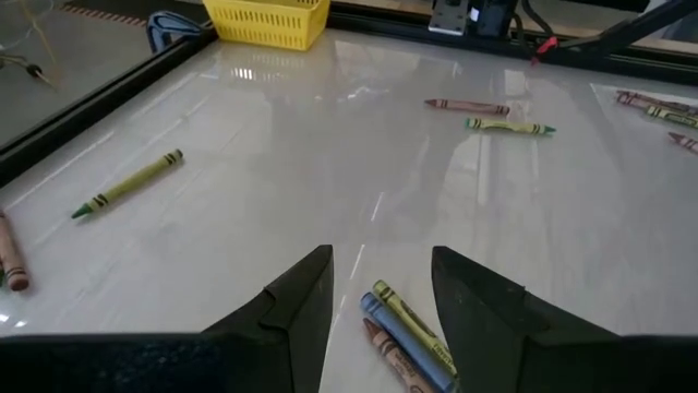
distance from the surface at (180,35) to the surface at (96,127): 189 mm
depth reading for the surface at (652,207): 291 mm
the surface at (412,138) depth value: 343 mm
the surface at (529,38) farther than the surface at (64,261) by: 263 mm
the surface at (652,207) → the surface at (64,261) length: 444 mm
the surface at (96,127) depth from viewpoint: 333 mm
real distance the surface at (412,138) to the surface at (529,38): 294 mm
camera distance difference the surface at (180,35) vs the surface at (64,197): 184 mm
